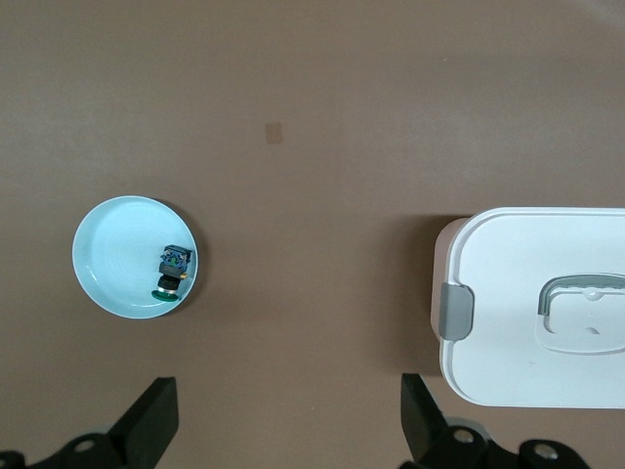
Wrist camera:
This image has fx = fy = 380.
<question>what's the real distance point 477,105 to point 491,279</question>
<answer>around 27.2 centimeters</answer>
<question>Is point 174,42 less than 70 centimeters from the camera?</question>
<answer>yes</answer>
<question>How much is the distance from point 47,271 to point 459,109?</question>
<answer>around 66.7 centimeters</answer>
